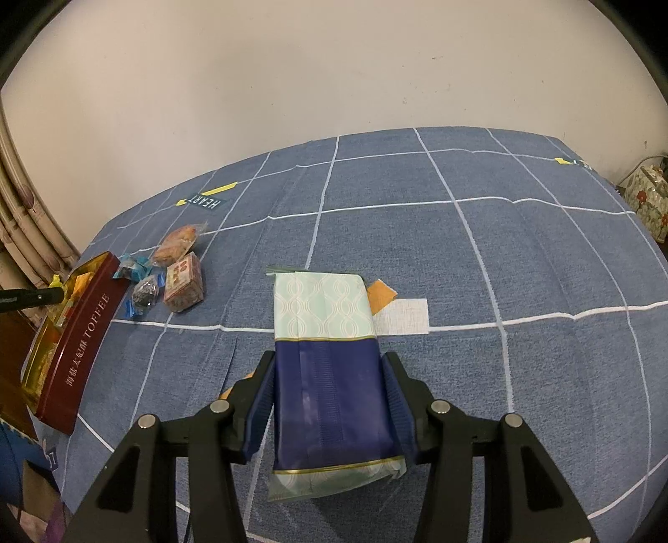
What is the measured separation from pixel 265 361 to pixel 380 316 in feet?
0.238

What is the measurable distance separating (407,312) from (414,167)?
193mm

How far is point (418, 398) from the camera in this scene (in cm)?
8.0

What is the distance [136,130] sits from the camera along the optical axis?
0.369 meters

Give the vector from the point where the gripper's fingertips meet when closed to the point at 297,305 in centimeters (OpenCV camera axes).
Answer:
(-1.7, -2.8, 0.0)

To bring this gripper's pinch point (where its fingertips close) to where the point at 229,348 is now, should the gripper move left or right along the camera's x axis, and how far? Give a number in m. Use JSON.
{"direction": "left", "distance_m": 0.067}

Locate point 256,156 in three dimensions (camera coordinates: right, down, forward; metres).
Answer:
(-0.136, -0.247, 0.422)

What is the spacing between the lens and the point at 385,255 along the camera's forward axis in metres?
0.178

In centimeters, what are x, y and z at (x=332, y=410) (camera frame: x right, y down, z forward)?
(0.2, 5.0, 9.6)

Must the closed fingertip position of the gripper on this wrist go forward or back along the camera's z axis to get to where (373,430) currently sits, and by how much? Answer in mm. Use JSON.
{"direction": "back", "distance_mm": 39}

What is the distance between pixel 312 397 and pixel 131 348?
0.200 meters

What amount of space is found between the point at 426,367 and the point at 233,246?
0.203 metres

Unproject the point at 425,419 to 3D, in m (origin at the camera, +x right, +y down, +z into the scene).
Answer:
(0.031, 0.041, 0.070)

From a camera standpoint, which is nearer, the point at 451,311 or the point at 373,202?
the point at 451,311

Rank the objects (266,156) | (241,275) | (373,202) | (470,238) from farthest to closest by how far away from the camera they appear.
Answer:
(266,156) → (373,202) → (241,275) → (470,238)

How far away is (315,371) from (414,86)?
41.9 cm

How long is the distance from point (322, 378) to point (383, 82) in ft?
1.358

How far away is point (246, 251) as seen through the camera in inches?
8.89

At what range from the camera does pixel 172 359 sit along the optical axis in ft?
0.540

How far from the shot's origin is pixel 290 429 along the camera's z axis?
0.088 meters

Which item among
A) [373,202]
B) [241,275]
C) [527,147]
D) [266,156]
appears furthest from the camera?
[266,156]

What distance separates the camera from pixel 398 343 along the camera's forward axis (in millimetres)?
133

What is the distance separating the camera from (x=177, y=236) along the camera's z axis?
0.244 metres

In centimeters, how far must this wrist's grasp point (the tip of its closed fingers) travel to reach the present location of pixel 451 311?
7.4

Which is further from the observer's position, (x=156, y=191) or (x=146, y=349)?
(x=156, y=191)

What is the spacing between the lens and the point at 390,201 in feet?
0.723

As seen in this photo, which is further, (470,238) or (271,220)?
(271,220)
